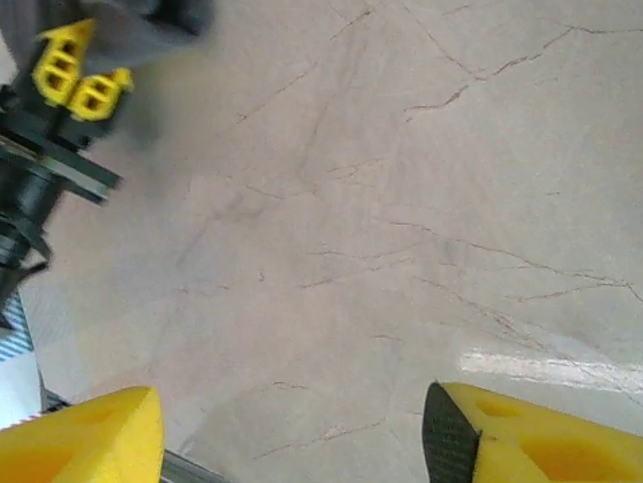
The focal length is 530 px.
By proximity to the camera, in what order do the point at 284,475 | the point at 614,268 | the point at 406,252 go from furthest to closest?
the point at 284,475 → the point at 406,252 → the point at 614,268

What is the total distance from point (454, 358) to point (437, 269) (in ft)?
0.130

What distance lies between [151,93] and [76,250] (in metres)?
0.227

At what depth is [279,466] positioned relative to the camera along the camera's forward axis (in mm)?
349

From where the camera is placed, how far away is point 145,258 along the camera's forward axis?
1.323 feet

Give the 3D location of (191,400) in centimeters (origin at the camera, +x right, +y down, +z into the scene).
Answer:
(-10.1, 12.3, 41.0)

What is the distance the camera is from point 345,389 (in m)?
0.288

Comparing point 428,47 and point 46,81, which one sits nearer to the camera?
point 428,47

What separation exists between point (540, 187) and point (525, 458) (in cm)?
14.0

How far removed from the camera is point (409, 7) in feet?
0.676

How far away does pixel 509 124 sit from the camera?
0.633ft

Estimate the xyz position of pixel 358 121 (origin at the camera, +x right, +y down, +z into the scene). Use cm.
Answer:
(1.6, -5.4, 23.6)

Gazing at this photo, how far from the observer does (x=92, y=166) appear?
30.1 centimetres

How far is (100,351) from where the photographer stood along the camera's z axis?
0.517 meters

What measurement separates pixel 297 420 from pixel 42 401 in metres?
0.564

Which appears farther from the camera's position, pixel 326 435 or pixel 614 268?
pixel 326 435

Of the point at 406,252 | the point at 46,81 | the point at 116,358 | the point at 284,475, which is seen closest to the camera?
the point at 406,252

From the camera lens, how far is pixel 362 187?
0.245m

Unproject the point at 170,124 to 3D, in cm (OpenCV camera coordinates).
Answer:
(-9.9, -7.7, 33.6)

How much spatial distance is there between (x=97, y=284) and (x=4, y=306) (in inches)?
6.93

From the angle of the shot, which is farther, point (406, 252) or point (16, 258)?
point (16, 258)

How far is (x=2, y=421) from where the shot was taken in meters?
0.694

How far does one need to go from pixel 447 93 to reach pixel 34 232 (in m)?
0.246
